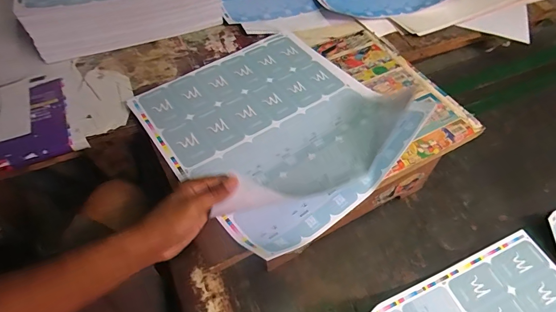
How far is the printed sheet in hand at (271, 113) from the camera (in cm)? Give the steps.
Endpoints: (131, 108), (411, 91)
True size ≈ 46.1 cm
Size in pixels = √((411 − 131)² + (108 − 91)²) = 281 px
Focal length ≈ 350 px
Distance from the camera = focal length × true size ÷ size in pixels = 350 × 46.1 ÷ 281 = 57.4 cm
